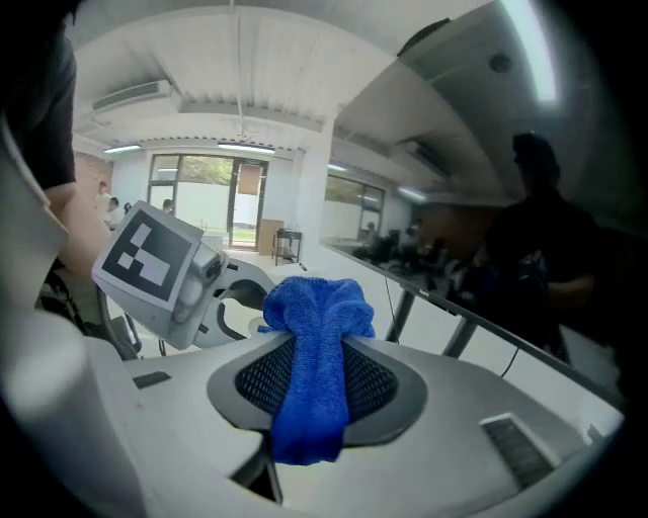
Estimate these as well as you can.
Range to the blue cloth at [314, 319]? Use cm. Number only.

10.1

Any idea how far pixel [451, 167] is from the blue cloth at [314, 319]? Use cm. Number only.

33.9

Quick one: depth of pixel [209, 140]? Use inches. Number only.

94.8

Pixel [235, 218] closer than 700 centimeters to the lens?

yes

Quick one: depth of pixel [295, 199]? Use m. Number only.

3.491

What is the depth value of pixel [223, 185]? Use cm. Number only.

312.9

